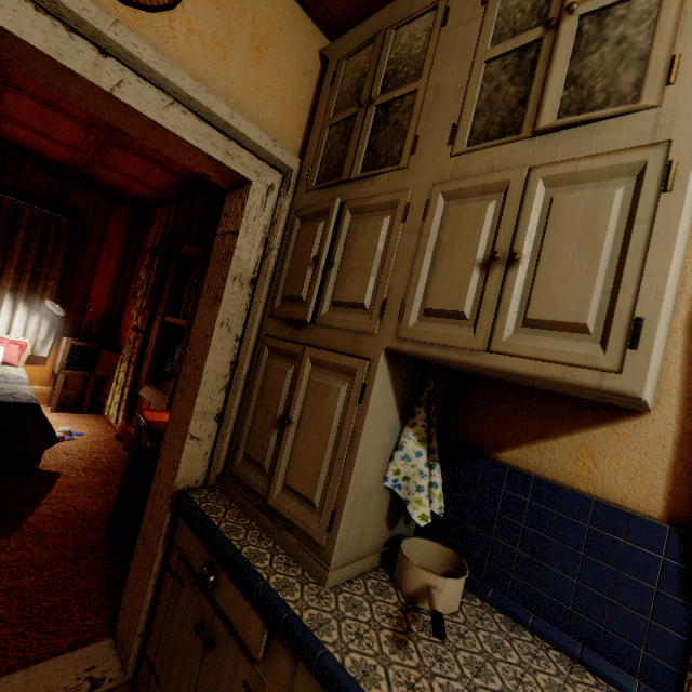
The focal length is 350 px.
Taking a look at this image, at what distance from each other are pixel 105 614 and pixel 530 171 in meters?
2.52

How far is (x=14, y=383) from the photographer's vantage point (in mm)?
3262

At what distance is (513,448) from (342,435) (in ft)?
2.05

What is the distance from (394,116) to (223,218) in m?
0.85

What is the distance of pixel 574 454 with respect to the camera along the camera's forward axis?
1105 mm

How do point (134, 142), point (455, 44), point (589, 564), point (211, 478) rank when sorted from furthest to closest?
point (134, 142) > point (211, 478) > point (455, 44) > point (589, 564)

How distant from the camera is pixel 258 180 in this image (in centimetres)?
148

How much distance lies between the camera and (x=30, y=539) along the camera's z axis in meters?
2.06

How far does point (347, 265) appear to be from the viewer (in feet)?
4.00

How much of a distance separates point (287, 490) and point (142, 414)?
1.49 meters

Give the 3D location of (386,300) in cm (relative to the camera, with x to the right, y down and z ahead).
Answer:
(13, -14, 109)

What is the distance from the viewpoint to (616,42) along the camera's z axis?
2.57 feet

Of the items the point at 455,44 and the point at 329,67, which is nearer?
the point at 455,44

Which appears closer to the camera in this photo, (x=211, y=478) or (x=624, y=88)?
(x=624, y=88)

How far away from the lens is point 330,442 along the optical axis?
3.68 feet

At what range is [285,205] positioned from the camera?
1.55m

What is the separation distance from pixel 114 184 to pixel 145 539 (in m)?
4.58

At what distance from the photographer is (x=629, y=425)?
3.38ft

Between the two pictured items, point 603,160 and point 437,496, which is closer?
point 603,160

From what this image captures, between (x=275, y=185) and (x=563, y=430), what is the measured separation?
1487 millimetres

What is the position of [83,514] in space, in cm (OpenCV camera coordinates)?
(-182, 117, 241)

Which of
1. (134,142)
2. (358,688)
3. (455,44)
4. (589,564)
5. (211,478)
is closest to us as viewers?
(358,688)

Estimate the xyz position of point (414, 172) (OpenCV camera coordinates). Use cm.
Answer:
(22, -56, 111)
